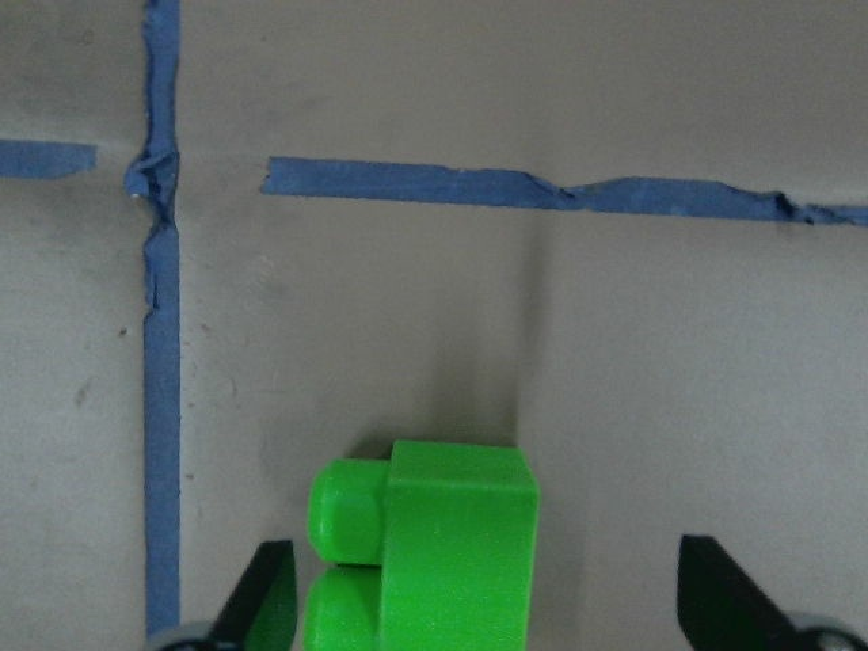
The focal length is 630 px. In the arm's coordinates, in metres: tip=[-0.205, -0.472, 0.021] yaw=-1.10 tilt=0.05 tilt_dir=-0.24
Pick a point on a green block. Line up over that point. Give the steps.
Green block: at (448, 543)
Going straight down, the gripper lands at: (483, 552)
Offset right in the image ≈ -0.009 m
Offset up in the image ≈ 0.005 m
Image right, in the arm's axes = (cos(yaw), sin(yaw)) = (cos(-1.10), sin(-1.10)) = (0.454, -0.891)
Image up, in the arm's axes = (-sin(yaw), cos(yaw)) = (0.891, 0.454)
Move = offset right × image right + offset up × image up = -0.009 × (0.454, -0.891) + 0.005 × (0.891, 0.454) = (0.000, 0.010) m
Goal = tip + move = (-0.205, -0.472) + (0.000, 0.010) = (-0.205, -0.462) m
Length of the move = √(0.000² + 0.010²) = 0.010 m
Lined up before the move (within 0.02 m)? 0.010 < 0.02, so yes
